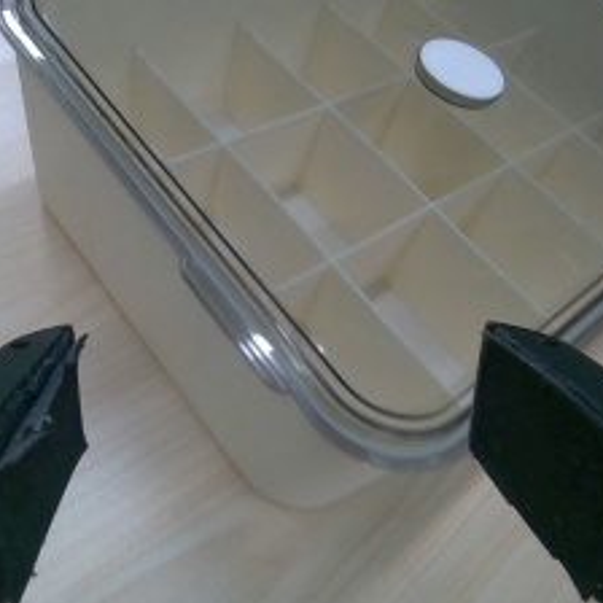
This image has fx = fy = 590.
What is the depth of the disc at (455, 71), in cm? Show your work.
Actual span ≈ 3.5 cm
Endpoints: (417, 52), (499, 93)
Span in the image = √((499 - 417)² + (93 - 52)²) = 92 px
Distance = focal length × actual span / span in the image = 590 × 3.5 / 92 = 22.4 cm
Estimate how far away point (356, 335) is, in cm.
20.6
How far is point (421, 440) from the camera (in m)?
0.137
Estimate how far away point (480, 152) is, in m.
0.263
